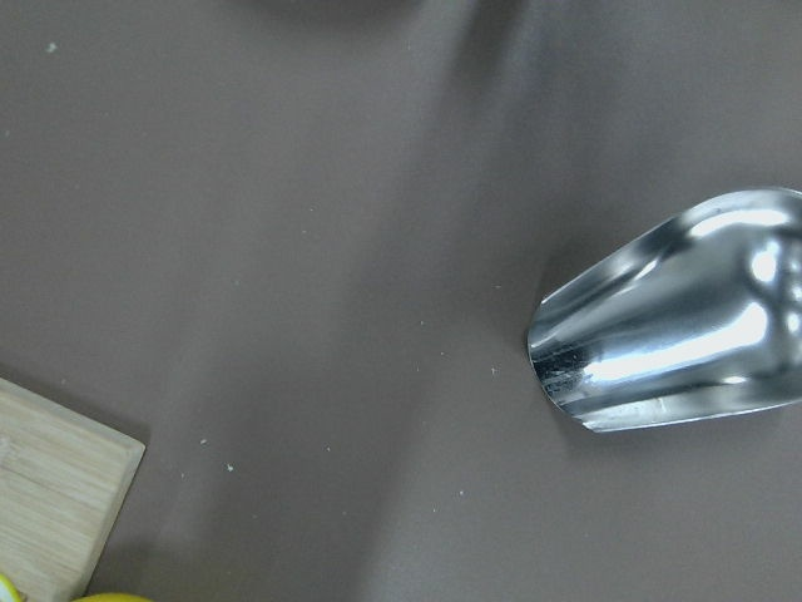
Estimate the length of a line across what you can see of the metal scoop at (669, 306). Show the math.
True size ≈ 9.4 cm
Opposite edges: (658, 226), (685, 420)
Apparent size = sqrt((685 - 658)^2 + (420 - 226)^2) = 196 px
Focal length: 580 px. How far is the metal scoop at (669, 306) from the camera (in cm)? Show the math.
Distance from the camera = focal length * true size / apparent size = 580 * 9.4 / 196 = 27.8 cm
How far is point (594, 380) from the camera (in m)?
0.283
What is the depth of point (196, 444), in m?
0.299
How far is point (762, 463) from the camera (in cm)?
28.7
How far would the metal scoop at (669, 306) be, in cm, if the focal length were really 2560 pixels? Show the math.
Distance from the camera = focal length * true size / apparent size = 2560 * 9.4 / 196 = 122.8 cm
